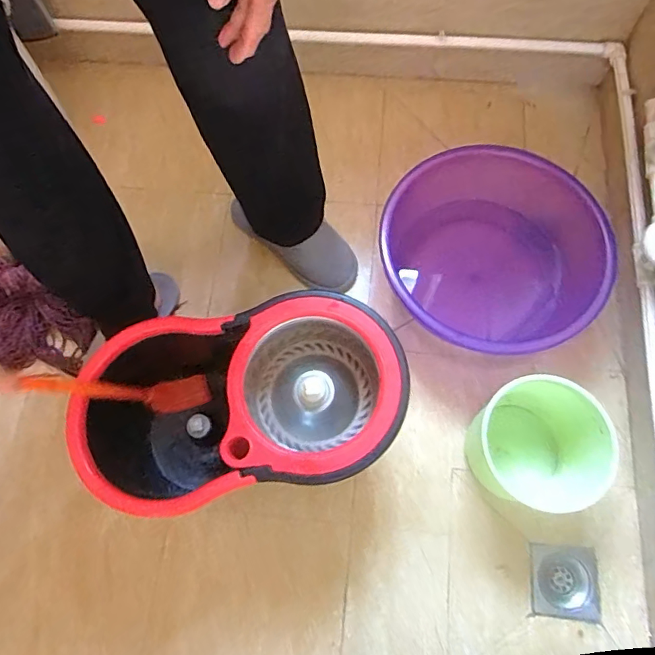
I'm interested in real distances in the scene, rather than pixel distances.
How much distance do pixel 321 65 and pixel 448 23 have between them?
0.270m

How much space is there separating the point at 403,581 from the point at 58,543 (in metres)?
0.542

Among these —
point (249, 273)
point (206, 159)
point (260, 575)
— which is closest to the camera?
point (260, 575)

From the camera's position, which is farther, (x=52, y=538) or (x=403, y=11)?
(x=403, y=11)

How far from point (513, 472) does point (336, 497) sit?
0.282 metres

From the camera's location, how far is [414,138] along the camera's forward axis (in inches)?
41.01

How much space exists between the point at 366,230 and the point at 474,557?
1.968ft

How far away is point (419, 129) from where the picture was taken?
1046 millimetres

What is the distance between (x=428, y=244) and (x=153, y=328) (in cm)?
54.2

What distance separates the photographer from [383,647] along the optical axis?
699 millimetres

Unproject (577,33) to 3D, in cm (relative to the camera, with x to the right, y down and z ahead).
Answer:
(47.8, -56.2, 93.2)

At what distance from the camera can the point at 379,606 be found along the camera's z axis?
0.719m

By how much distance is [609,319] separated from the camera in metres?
0.873

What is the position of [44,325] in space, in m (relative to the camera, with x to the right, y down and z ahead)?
(-0.509, -0.003, 0.877)

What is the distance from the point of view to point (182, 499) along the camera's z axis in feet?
1.922

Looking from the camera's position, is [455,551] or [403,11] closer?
[455,551]

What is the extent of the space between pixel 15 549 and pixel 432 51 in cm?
120.1

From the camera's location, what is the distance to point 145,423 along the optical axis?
82.4 cm

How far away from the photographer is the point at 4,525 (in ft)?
2.533

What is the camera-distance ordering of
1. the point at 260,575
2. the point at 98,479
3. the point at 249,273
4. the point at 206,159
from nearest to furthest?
1. the point at 98,479
2. the point at 260,575
3. the point at 249,273
4. the point at 206,159

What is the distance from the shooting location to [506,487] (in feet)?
2.485

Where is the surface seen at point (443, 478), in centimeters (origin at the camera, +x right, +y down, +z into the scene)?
(18.7, 24.3, 78.4)

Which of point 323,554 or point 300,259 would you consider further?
point 300,259
